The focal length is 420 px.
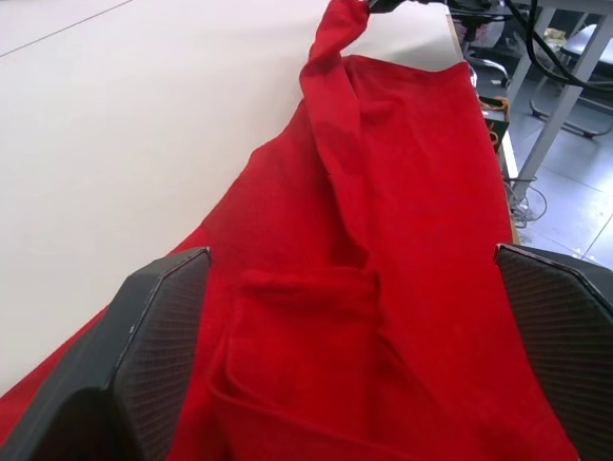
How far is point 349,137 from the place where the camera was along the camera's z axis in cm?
24.3

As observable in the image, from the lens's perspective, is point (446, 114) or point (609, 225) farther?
point (609, 225)

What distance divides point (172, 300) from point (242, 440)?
49 mm

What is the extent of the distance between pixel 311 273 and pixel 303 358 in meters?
0.034

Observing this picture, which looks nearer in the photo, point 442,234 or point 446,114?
point 442,234

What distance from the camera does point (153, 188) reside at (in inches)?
8.95

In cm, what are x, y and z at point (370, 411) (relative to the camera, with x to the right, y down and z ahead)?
(2.0, 5.6, 12.9)

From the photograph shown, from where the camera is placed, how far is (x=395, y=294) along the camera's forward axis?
167mm

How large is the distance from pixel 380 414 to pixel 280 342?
0.128ft

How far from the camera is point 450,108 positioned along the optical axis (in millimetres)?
307

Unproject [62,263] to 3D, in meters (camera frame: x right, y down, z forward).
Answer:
(-0.108, 0.014, 0.183)

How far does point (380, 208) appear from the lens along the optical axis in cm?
21.1

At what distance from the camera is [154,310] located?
0.223 ft

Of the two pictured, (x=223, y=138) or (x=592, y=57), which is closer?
(x=223, y=138)

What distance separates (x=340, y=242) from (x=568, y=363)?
0.122m

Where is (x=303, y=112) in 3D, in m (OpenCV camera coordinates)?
(-0.002, -0.079, 0.276)

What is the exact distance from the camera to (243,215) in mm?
188

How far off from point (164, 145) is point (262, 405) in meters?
0.199

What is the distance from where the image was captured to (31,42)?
387 millimetres

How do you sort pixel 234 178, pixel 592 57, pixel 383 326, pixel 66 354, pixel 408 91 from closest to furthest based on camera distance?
pixel 66 354, pixel 383 326, pixel 234 178, pixel 408 91, pixel 592 57

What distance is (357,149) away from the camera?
241mm

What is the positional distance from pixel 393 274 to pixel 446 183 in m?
0.087

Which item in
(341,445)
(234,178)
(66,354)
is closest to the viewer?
(66,354)
